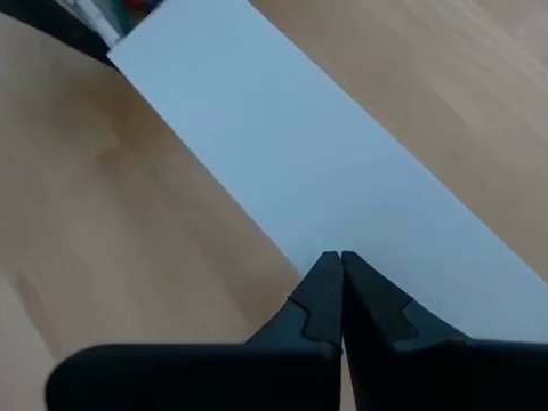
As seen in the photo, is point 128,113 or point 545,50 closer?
point 545,50

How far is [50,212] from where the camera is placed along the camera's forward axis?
0.650ft

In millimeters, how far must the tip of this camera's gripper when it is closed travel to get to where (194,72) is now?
83

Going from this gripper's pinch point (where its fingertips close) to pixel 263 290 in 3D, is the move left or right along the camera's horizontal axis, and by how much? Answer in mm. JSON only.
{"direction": "left", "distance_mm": 24}

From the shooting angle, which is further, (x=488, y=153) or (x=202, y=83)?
(x=488, y=153)

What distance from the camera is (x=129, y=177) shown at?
0.633 ft

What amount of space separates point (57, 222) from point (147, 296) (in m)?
0.063

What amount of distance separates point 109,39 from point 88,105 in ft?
0.195

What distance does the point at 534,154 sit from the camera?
15.5 centimetres

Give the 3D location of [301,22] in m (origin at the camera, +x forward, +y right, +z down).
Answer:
(0.187, 0.014, -0.093)

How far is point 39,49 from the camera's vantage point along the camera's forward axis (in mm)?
216

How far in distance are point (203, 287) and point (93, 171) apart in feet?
0.277

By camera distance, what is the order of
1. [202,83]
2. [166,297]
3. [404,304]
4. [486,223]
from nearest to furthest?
[404,304], [202,83], [486,223], [166,297]

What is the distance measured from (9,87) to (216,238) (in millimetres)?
148

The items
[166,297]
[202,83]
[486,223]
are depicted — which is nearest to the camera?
[202,83]

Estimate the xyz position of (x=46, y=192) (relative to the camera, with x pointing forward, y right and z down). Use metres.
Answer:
(0.201, -0.118, -0.007)

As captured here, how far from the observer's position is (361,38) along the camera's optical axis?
0.588 feet

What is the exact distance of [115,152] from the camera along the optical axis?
0.197m

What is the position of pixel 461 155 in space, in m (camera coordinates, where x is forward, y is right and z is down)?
(0.161, 0.085, -0.022)

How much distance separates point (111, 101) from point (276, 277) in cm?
12.7

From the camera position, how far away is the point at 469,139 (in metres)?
0.161

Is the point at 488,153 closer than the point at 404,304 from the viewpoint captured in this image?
No

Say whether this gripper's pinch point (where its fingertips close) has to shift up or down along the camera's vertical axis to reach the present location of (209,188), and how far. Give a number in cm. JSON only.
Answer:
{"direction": "up", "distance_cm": 2.7}

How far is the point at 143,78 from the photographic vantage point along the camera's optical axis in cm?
14.1

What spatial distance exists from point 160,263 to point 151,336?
0.034 m

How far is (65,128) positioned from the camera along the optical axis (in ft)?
0.671

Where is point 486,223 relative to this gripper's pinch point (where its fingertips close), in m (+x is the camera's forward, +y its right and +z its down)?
(0.047, 0.074, -0.011)
